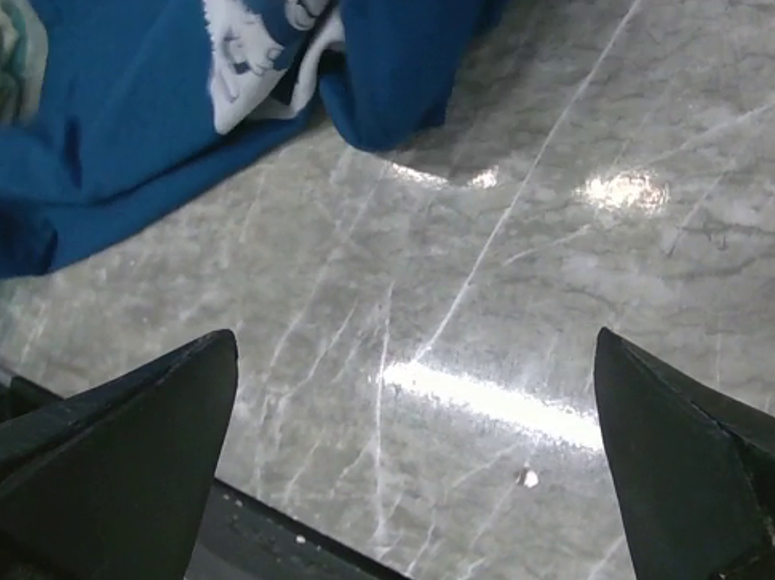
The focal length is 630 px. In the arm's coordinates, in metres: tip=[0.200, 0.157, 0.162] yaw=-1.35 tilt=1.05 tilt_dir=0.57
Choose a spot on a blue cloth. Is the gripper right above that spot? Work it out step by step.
Blue cloth: at (192, 13)
Where the gripper would land: (604, 333)
Gap right in the picture: about -0.231 m
Gap up in the picture: about 0.188 m
Picture right, in the arm's axes = (cos(yaw), sin(yaw)) = (cos(-1.35), sin(-1.35)) = (0.219, -0.976)
Picture up, in the arm's axes = (-sin(yaw), cos(yaw)) = (0.976, 0.219)
Move = gap right * picture right + gap up * picture up = -0.231 * (0.219, -0.976) + 0.188 * (0.976, 0.219) = (0.133, 0.267) m
Target = tip + move = (0.200, 0.157) + (0.133, 0.267) = (0.333, 0.424) m
Length of the move = sqrt(0.133^2 + 0.267^2) = 0.298 m
Lined up (within 0.02 m)? 0.298 >= 0.02, so no
